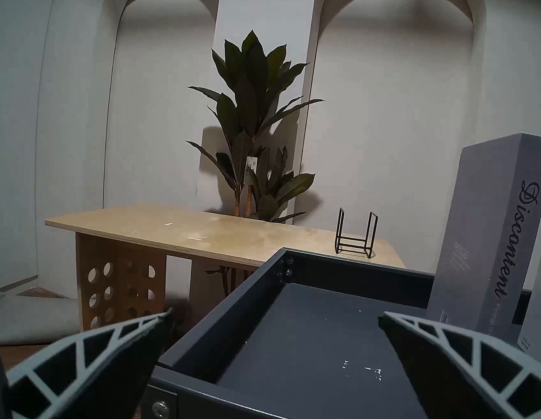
- Please tell me the depth of the spot at pixel 17,113 as seen from the camera. Answer in m.
- About 1.74 metres.
- What's the distance from my viewpoint to the spot at pixel 222,233, in m?
- About 1.12 metres.
- Depth estimate for the spot at pixel 453,89, please. Answer in m.
- About 1.45 metres.
- So which is further, the spot at pixel 355,55 or the spot at pixel 104,86?
- The spot at pixel 104,86.
- Tell me which of the spot at pixel 18,345 and the spot at pixel 120,114 sits nearer to the lens.
- The spot at pixel 18,345.
